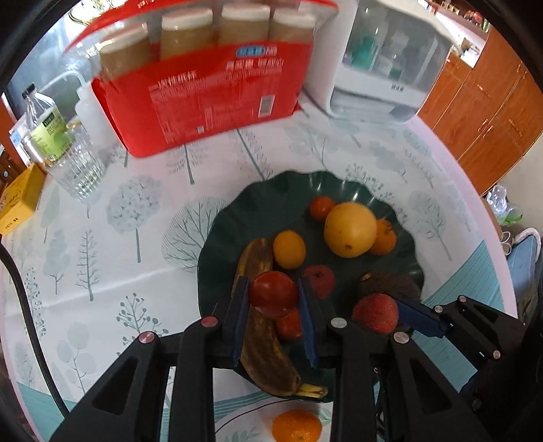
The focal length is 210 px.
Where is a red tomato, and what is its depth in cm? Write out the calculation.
Location: (272, 292)
Opposite edges: (255, 278), (291, 309)
Apparent span = sqrt((291 - 255)^2 + (309 - 278)^2) = 48 px
Real span: about 2.7 cm
Distance from the camera = focal length * real span / apparent span = 210 * 2.7 / 48 = 11.8 cm
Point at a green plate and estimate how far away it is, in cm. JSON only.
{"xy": [272, 206], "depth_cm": 22.1}
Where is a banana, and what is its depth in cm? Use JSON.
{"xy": [264, 361], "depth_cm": 13.3}
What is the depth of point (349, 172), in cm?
27.6
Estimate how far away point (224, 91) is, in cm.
21.3
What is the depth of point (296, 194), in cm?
22.9
